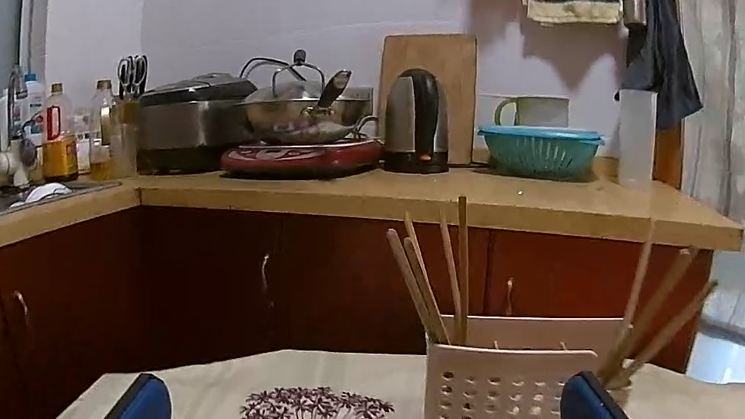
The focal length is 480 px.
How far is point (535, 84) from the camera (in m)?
1.145
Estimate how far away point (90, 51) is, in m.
1.311
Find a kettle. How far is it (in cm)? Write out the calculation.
Pixel: (416, 115)
Endpoints: (384, 120), (446, 120)
Apparent span = 446 - 384 = 62 px
True span ≈ 13.7 cm
Depth = focal length × true span / apparent span = 480 × 13.7 / 62 = 106.1 cm
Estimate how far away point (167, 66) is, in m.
1.510
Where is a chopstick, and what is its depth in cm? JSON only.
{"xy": [459, 306], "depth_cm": 38.8}
